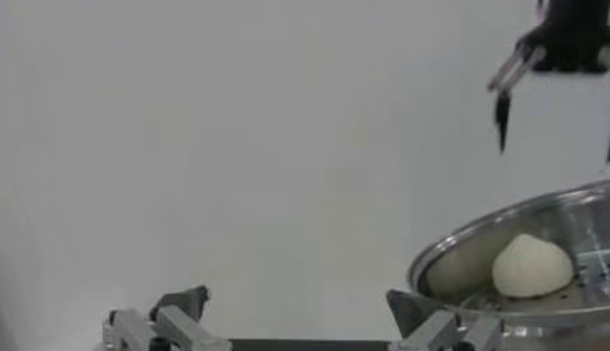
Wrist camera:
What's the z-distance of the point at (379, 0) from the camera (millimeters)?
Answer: Looks like 682 mm.
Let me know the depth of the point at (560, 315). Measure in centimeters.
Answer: Around 27.4 cm.
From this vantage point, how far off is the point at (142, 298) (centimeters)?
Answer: Approximately 74.4 cm.
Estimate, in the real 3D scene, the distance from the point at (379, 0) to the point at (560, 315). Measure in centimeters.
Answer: Looks like 53.0 cm.
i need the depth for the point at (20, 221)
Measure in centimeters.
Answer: I'd say 73.9 cm.
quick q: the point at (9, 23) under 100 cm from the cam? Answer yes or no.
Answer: yes
